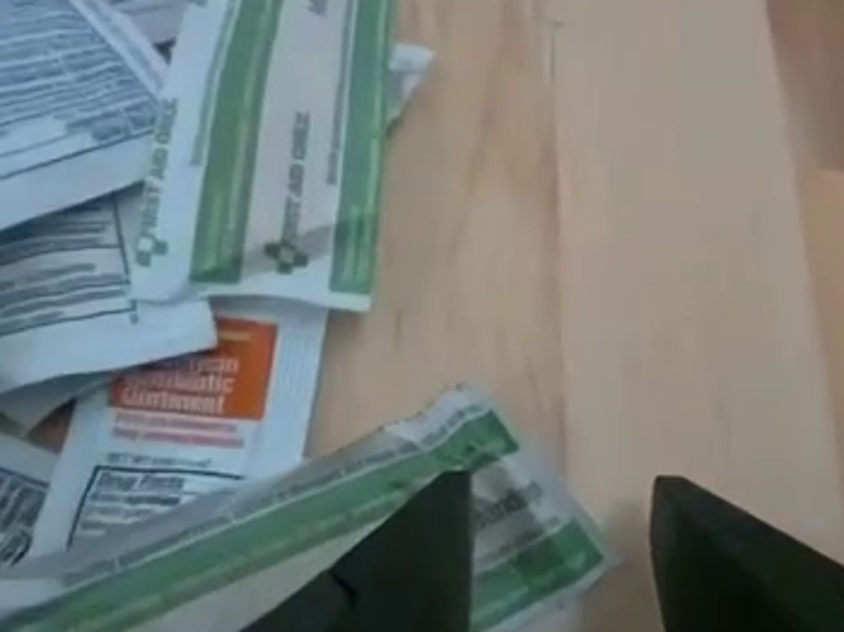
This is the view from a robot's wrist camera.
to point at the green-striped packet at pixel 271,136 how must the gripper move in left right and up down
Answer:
4.5 cm to the left / 4.7 cm up.
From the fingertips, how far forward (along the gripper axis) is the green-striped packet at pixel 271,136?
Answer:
3.2 cm.
